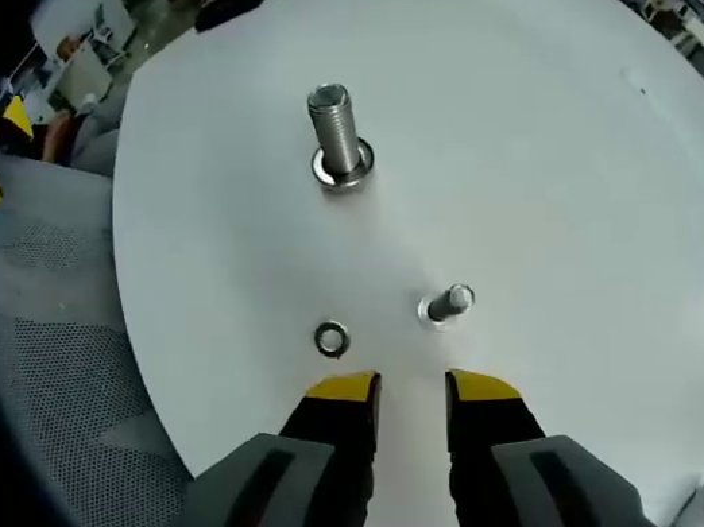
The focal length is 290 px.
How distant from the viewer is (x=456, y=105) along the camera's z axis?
0.18 metres

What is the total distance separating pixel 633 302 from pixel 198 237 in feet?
1.01

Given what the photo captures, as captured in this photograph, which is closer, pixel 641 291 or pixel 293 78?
pixel 641 291

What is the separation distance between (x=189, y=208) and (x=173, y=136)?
9.6 cm

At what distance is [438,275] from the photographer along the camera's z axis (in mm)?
150

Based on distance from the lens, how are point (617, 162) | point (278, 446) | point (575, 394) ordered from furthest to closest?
point (617, 162) > point (575, 394) > point (278, 446)

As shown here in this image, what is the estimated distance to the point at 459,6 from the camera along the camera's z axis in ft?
0.73

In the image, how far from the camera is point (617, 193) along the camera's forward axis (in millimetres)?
143

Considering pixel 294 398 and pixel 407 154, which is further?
pixel 407 154

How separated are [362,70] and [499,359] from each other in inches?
9.27

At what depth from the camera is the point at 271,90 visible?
20.6 cm

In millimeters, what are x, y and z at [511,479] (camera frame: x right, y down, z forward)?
(31, 47, 41)

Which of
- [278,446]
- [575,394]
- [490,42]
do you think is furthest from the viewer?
[490,42]

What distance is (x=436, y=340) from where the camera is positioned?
0.14 metres

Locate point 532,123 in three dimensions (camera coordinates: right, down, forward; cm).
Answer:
(13.4, -10.8, 16.7)

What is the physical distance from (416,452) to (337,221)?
0.14 meters

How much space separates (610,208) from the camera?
14.2 cm

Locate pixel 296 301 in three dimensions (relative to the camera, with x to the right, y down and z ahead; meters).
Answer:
(-0.032, 0.021, 0.157)

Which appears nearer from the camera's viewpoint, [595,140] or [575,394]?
[575,394]

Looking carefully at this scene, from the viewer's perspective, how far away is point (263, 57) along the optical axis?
22.5 cm

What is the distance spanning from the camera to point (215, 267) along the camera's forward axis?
170 millimetres

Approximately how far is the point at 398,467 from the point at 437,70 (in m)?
0.28

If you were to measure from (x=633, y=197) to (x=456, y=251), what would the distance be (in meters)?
0.17
